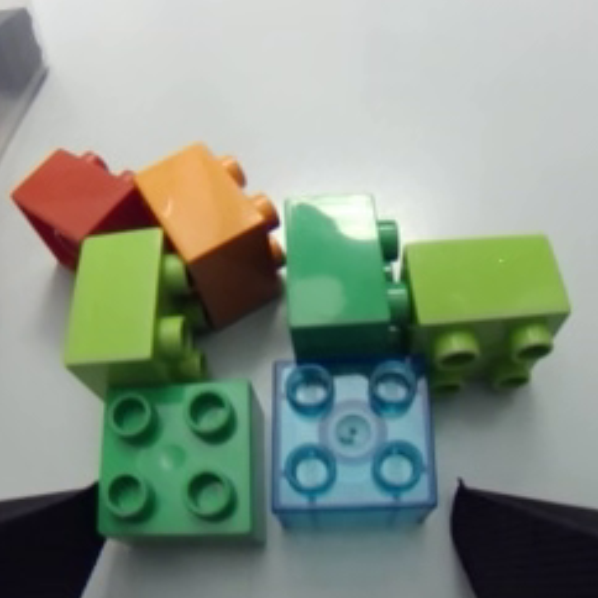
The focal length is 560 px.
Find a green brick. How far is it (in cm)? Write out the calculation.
Position in the image: (184, 431)
Edges: (182, 386), (182, 539)
Apparent size = 539 - 386 = 153 px
Physical size ≈ 3.1 cm
Distance = focal length * physical size / apparent size = 560 * 3.1 / 153 = 11.3 cm
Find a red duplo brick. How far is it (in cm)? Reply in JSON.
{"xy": [80, 201], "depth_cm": 12.4}
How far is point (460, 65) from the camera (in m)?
0.17
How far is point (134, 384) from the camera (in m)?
0.11
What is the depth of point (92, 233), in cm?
12.0
